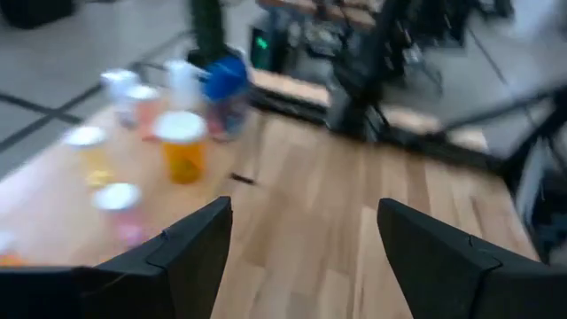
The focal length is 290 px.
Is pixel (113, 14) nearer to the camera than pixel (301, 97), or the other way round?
pixel (301, 97)
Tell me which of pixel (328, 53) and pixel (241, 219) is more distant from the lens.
pixel (328, 53)
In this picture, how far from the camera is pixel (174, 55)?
2.61 m
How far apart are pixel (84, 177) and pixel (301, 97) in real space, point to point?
0.55 m
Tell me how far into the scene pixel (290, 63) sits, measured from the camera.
2.54 m
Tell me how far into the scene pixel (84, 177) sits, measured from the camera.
0.30 m
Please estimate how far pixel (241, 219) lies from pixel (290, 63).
2.28 m
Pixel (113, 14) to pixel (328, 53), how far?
2.38 m
